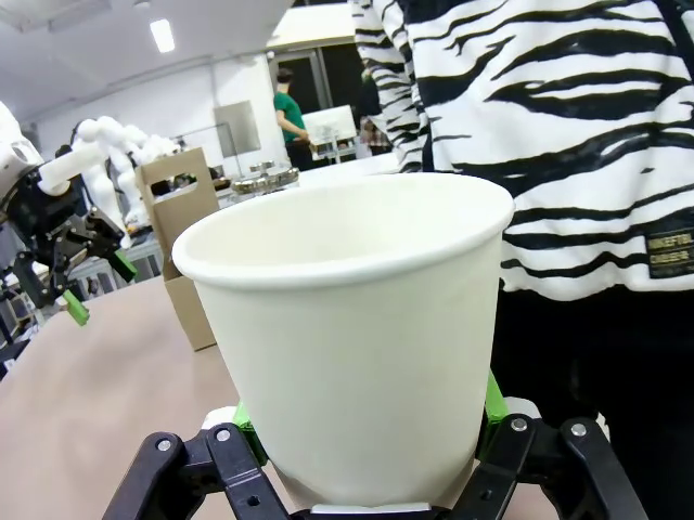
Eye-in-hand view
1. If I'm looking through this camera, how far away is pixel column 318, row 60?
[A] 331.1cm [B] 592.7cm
B
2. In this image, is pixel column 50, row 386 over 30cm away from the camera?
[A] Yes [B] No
A
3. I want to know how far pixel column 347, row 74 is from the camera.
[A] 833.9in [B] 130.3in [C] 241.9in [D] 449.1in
C
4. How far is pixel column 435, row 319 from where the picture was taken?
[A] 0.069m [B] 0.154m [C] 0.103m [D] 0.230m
A
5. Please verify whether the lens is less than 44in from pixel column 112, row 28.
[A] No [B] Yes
A
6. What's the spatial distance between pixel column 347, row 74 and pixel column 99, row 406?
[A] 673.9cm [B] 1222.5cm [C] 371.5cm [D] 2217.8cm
A
